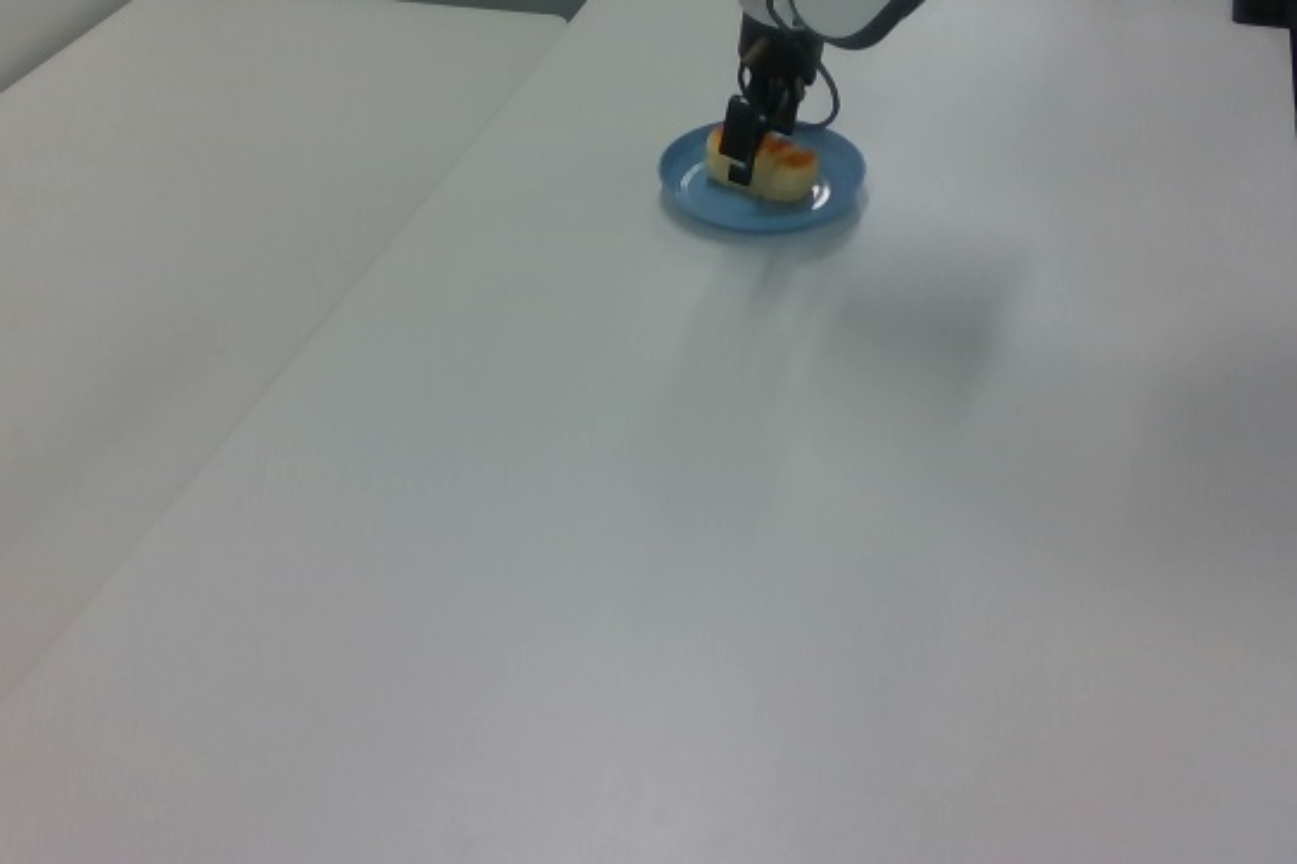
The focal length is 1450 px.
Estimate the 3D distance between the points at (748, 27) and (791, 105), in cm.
14.3
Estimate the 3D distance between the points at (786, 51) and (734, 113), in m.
0.07
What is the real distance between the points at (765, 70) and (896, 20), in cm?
20.8
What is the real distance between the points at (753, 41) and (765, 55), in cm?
1.6
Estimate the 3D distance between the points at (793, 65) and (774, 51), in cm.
2.3
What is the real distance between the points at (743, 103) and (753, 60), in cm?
3.9
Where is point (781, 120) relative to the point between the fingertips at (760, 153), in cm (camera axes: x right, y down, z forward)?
2.3, -3.4, 1.7
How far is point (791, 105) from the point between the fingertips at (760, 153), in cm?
5.4
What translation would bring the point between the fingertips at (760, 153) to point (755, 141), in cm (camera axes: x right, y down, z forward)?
-1.5, -0.1, -7.2
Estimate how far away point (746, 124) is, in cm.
127.7
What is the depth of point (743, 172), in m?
1.33
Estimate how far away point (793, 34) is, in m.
1.24
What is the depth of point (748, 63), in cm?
127.9
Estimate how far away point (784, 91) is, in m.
1.30
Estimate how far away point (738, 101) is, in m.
1.27
